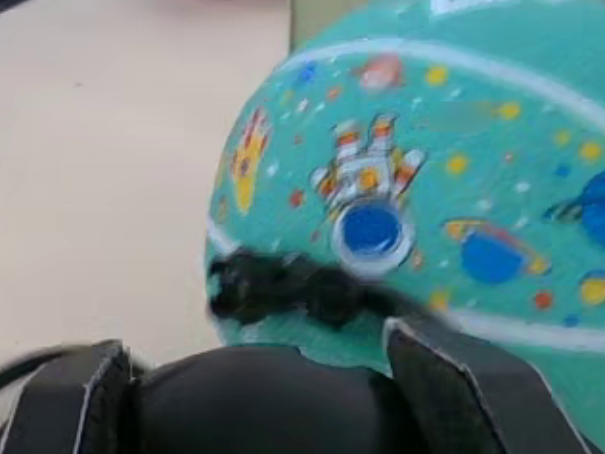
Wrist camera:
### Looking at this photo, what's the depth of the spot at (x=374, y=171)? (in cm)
I'd say 21.1 cm.

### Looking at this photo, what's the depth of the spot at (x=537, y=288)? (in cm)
I'd say 20.0 cm.

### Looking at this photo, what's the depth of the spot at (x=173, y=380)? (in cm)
I'd say 8.4 cm.

